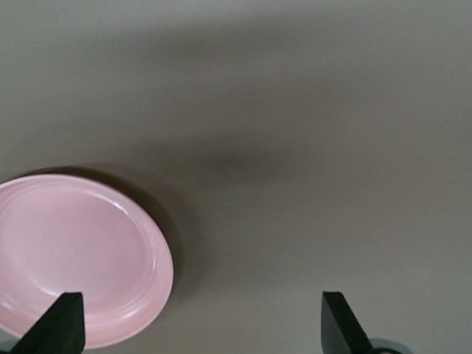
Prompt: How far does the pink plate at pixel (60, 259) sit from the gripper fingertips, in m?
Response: 0.282

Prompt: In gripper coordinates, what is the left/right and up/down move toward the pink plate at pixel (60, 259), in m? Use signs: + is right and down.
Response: [-0.156, 0.066]

